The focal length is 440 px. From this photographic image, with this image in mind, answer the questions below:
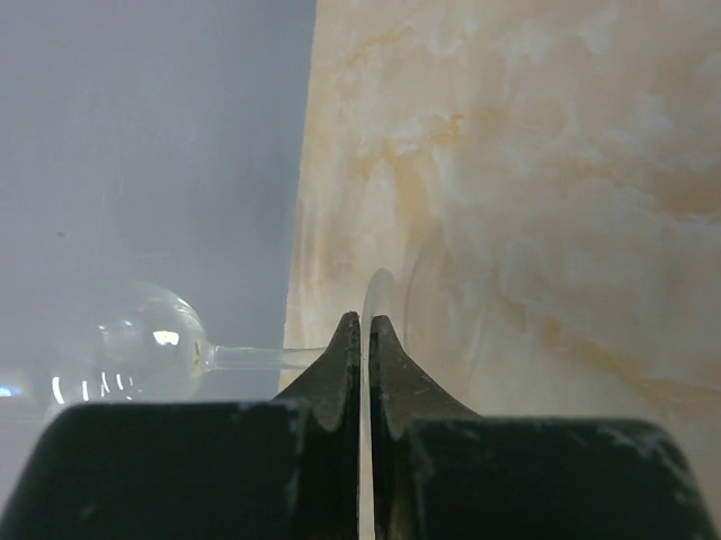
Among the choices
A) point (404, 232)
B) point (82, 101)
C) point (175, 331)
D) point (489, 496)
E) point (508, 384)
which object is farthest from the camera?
point (175, 331)

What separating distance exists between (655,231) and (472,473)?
4.07 inches

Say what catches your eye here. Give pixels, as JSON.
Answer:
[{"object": "clear wine glass", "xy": [141, 350]}]

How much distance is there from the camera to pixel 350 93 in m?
0.206

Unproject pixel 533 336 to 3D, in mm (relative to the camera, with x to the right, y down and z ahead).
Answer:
(53, 21, 140)

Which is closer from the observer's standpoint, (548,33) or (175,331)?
(548,33)

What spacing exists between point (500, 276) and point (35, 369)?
11.60 inches

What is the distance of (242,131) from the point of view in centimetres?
30.2

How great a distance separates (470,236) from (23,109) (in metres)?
0.246

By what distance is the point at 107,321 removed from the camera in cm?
29.3

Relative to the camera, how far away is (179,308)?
321 millimetres

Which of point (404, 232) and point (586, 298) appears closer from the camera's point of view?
point (586, 298)

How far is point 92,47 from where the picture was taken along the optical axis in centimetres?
24.1

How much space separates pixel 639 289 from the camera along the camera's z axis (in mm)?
113

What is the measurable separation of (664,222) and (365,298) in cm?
13.0

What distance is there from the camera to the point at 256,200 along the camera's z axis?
0.323m

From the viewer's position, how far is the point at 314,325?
0.256 meters

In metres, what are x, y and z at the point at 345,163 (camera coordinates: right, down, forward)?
(-0.010, -0.052, 0.215)
